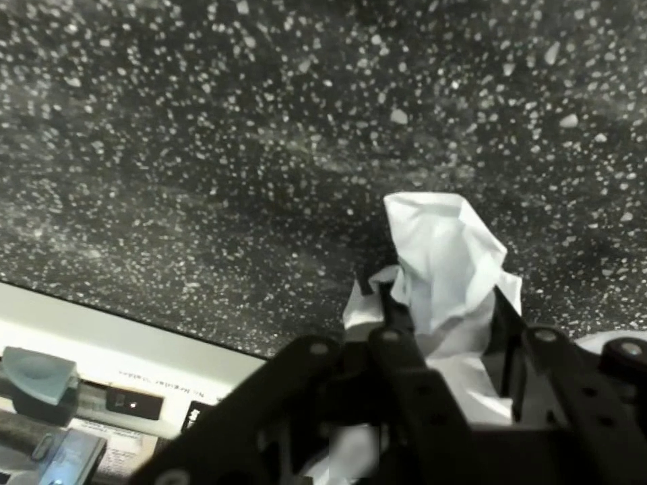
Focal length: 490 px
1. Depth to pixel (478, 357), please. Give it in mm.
157
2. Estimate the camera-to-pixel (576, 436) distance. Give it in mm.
84
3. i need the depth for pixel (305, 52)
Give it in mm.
134
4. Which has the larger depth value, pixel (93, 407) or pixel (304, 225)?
pixel (93, 407)
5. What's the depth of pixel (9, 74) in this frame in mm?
153
